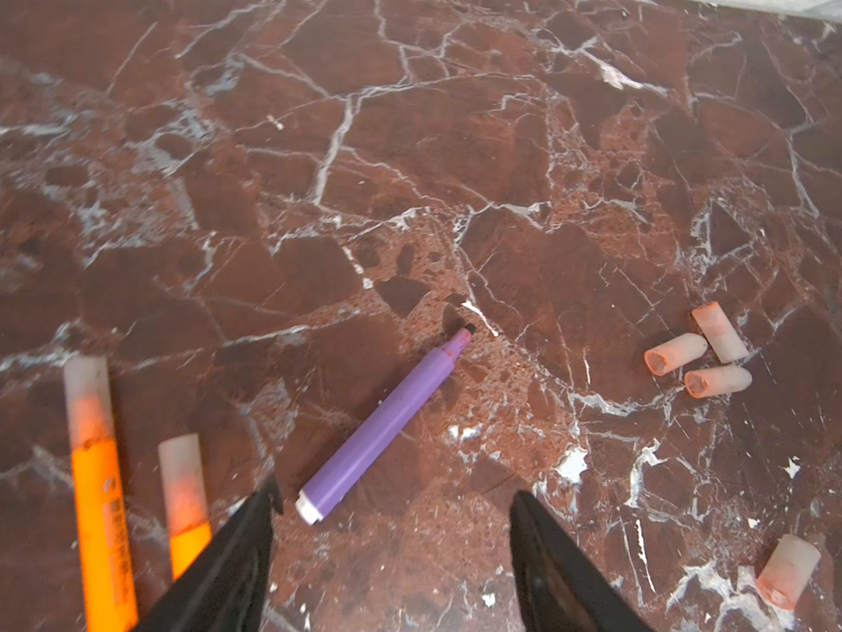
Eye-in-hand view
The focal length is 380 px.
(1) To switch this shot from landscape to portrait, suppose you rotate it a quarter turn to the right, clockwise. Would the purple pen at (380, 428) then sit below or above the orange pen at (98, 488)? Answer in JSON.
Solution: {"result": "below"}
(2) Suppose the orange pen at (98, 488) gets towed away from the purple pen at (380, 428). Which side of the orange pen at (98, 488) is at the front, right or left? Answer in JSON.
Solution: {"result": "left"}
